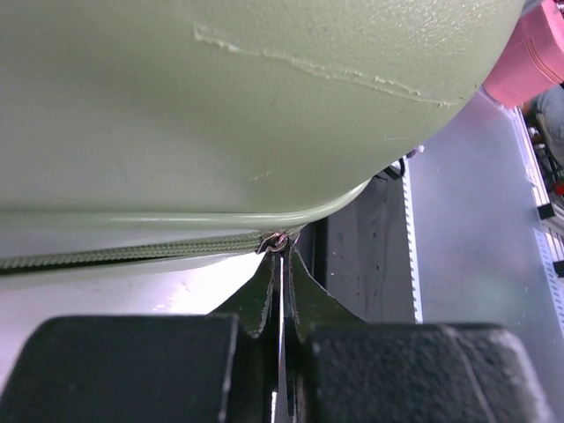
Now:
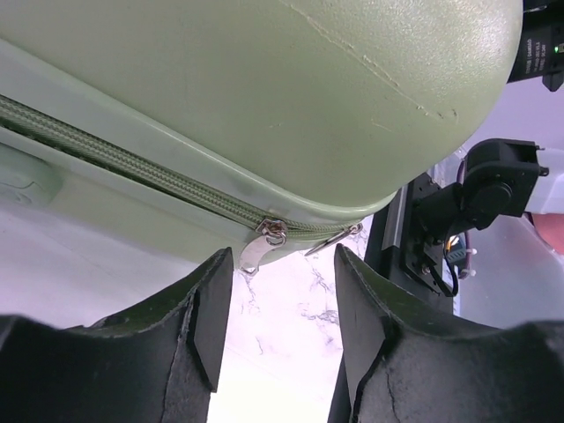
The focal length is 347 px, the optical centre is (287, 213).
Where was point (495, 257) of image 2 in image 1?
[444, 127]
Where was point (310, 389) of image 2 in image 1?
hidden
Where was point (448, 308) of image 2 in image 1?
[398, 191]
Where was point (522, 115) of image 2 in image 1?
out of view
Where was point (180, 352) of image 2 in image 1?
on the gripper
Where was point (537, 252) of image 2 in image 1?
[486, 111]
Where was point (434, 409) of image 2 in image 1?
on the gripper
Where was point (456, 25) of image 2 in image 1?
out of view
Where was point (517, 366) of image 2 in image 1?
on the gripper
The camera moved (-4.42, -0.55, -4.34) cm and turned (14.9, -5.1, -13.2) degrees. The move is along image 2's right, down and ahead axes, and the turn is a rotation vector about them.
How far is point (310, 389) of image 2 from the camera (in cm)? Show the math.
Match in image 1: hidden, so can't triangulate
Estimated depth ≈ 27.2 cm
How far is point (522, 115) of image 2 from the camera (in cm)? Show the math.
Match in image 1: out of view, so can't triangulate
Estimated depth ≈ 62.1 cm
